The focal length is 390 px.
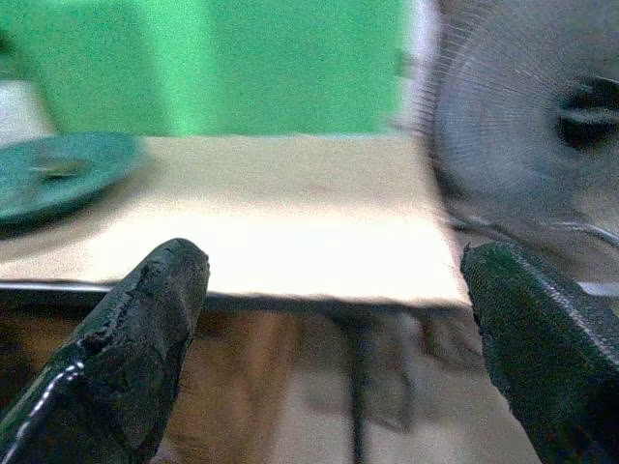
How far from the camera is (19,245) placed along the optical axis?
377mm

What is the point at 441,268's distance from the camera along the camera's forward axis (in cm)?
29.7

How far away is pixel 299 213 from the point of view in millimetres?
387

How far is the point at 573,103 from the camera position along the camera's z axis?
524 millimetres

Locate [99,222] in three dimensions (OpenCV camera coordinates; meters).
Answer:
(-0.216, -0.005, 0.400)

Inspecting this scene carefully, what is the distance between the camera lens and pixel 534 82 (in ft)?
1.736

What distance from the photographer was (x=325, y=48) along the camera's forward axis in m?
0.507

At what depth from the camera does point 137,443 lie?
0.067 metres

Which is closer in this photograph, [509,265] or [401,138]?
[509,265]

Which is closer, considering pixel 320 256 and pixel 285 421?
pixel 320 256

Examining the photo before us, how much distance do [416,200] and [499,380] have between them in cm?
31.6

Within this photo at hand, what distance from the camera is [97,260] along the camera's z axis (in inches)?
13.52

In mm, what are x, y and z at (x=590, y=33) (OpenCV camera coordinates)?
(359, -249, 498)

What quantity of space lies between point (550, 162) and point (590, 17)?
0.187m

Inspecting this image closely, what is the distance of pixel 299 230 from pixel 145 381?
0.291 metres

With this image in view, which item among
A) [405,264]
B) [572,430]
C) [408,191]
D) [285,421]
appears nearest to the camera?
[572,430]

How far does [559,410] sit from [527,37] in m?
0.592

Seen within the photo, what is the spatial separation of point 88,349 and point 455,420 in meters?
0.944

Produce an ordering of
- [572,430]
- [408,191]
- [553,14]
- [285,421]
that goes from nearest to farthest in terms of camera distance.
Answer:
[572,430] → [408,191] → [553,14] → [285,421]

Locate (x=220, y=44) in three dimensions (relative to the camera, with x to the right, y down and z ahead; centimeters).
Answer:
(-12.1, -24.9, 52.8)

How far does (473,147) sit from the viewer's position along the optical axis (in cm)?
59.9

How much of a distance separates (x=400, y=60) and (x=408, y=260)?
309mm

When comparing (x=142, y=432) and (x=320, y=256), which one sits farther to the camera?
(x=320, y=256)
